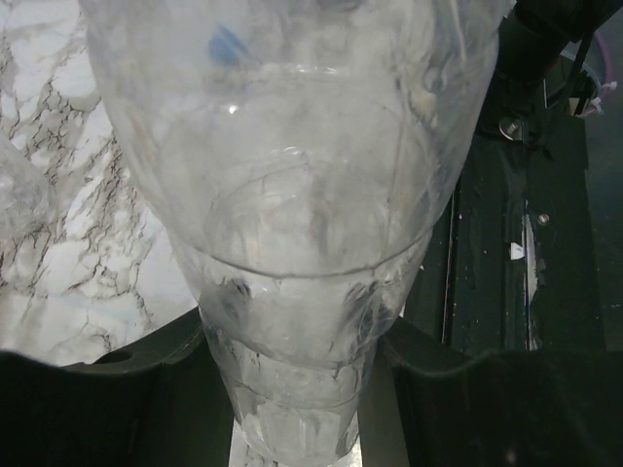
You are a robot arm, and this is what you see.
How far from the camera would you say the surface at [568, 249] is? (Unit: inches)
I'd estimate 12.9 inches.
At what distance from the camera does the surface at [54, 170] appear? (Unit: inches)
Roughly 12.3 inches.
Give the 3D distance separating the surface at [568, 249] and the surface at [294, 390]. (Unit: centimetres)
Roughly 34.0 centimetres.
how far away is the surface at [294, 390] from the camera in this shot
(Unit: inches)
2.9 inches or so.
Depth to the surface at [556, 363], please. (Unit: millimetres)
It's 34 millimetres away.
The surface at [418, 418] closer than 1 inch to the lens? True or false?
False.
